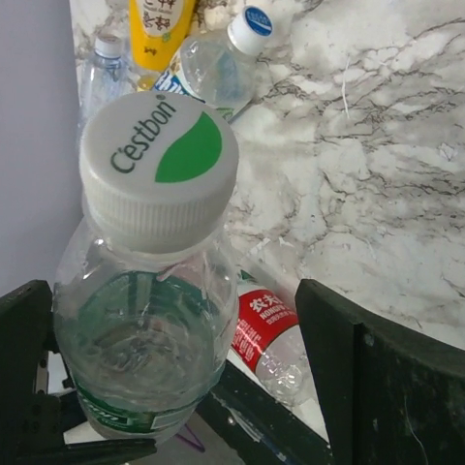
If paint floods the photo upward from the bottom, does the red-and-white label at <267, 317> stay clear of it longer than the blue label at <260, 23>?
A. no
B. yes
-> A.
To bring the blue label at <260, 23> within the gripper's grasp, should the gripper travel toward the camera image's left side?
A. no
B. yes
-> A.
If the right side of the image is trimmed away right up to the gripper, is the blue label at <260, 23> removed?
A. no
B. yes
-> B.
